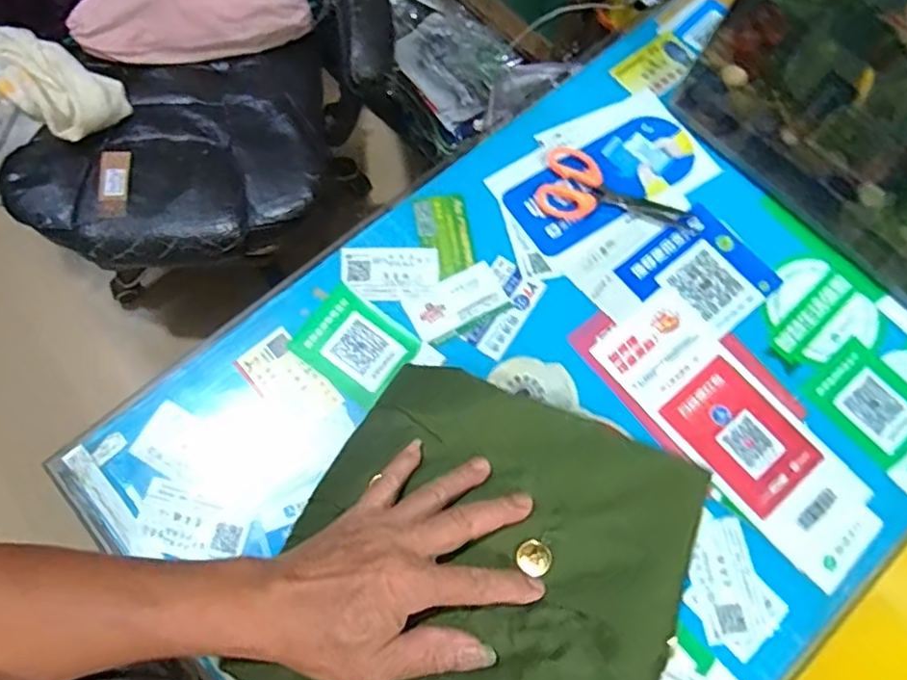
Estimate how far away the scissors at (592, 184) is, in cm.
61.6
